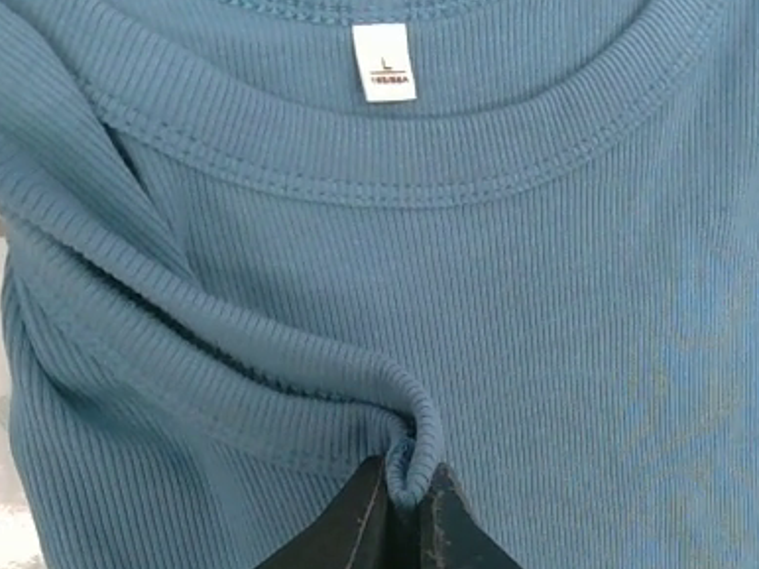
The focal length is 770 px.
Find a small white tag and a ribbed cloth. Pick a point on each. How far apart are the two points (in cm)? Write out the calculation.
Small white tag: at (384, 60), depth ≈ 16.3 cm
Ribbed cloth: at (655, 276), depth ≈ 19.3 cm
Gap across the image ≈ 7.9 cm
Depth gap = 19.3 − 16.3 = 3.0 cm
Straight-line distance = √(gap across the image² + depth gap²) = √(7.9² + 3.0²) = 8.5 cm
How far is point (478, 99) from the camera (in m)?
0.172
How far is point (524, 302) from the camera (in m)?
0.184
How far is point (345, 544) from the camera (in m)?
0.098
